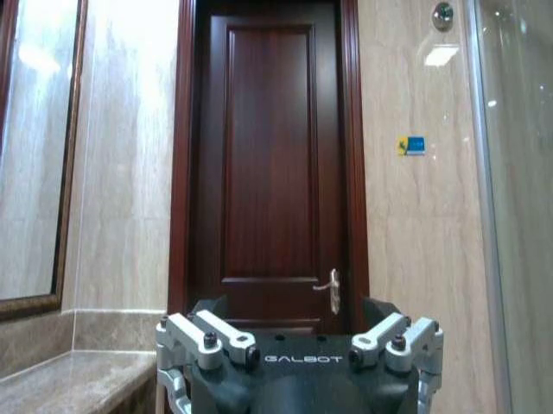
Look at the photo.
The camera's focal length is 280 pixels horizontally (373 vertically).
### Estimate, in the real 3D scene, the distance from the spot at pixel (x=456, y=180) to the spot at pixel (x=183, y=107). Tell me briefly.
4.1 ft

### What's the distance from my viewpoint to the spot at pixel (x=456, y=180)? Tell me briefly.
About 4.1 ft from the camera.

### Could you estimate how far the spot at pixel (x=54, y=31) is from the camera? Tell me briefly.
I'd estimate 4.2 ft.

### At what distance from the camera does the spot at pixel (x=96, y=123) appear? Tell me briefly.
4.2 ft from the camera.

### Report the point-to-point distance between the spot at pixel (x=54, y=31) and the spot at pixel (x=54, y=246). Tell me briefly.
The distance is about 2.5 ft.

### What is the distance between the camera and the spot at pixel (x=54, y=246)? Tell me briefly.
3.9 ft or so.

